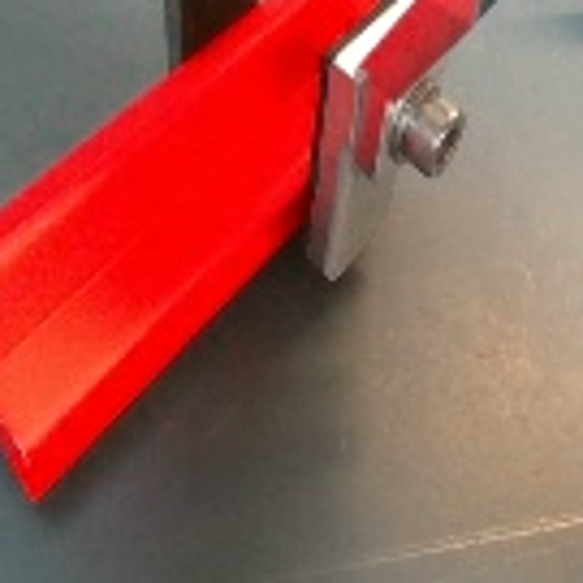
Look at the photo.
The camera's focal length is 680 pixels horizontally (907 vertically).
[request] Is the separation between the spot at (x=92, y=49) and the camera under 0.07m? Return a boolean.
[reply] False
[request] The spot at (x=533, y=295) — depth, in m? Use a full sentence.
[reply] From where the picture was taken, the spot at (x=533, y=295) is about 0.153m away.
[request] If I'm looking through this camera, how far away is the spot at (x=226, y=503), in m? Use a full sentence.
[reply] The picture puts the spot at (x=226, y=503) at a depth of 0.123m.
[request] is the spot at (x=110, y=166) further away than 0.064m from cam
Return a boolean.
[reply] True
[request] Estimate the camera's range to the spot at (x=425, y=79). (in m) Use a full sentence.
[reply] The spot at (x=425, y=79) appears at a camera distance of 0.126m.
